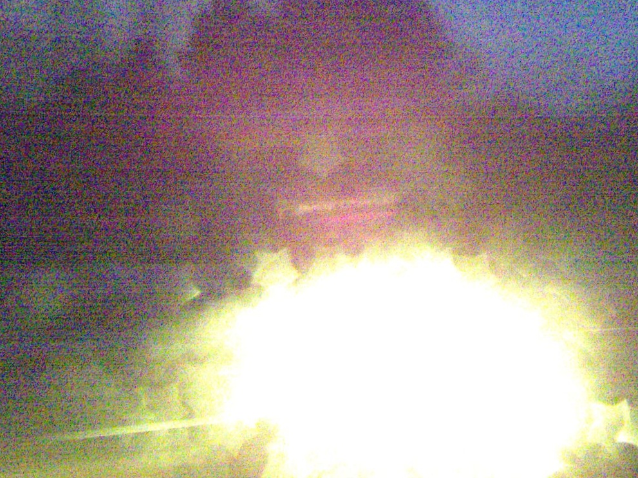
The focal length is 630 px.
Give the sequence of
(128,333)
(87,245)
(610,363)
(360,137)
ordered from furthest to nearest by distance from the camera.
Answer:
(360,137)
(87,245)
(128,333)
(610,363)

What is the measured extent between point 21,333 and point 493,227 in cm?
1360

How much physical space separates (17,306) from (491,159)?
13778 mm

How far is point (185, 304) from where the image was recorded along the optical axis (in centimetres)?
1331

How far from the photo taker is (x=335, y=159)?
20826mm

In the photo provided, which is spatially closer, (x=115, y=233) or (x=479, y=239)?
(x=115, y=233)

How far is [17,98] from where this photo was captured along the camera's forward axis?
1825cm

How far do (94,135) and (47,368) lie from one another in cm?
847

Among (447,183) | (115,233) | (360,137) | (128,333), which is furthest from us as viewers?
(360,137)

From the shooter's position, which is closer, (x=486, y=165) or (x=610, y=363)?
(x=610, y=363)

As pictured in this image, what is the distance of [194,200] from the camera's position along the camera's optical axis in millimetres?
15195

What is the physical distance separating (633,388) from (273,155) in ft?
45.7

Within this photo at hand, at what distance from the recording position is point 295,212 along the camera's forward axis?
1694cm

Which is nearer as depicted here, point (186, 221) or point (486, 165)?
point (186, 221)

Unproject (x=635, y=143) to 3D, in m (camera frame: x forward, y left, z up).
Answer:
(21.38, -11.04, 3.20)

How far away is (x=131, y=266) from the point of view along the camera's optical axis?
46.3ft

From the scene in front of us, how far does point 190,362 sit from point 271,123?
9707 millimetres

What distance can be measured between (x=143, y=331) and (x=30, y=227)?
4.10 metres

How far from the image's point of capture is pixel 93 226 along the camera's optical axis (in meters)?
14.8

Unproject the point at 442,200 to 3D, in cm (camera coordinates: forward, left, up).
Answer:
(1860, -369, 111)

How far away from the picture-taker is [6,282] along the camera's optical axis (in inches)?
489

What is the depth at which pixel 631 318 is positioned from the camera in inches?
192

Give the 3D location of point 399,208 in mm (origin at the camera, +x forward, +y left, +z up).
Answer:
(18085, -2333, 830)
